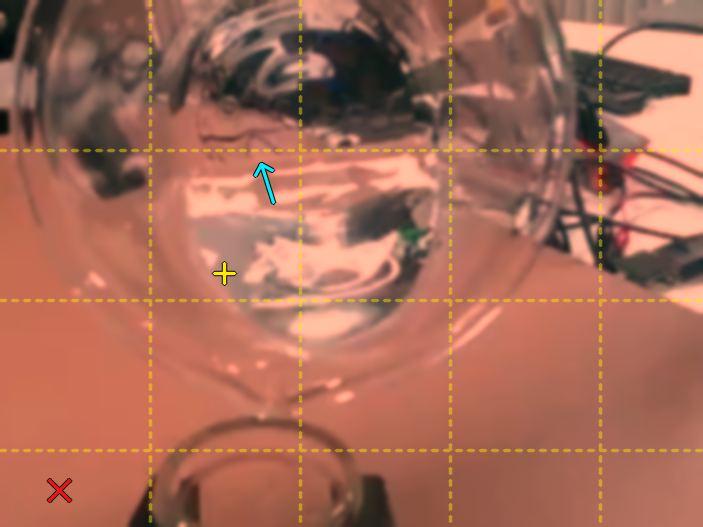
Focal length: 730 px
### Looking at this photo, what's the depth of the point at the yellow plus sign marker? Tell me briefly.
Depth: 19.5 centimeters.

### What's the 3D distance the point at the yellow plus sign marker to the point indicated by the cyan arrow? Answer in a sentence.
I'd say 3.3 centimeters.

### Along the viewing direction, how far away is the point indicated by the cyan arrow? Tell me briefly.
About 20.3 centimeters from the camera.

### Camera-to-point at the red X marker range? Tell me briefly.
About 38.5 centimeters.

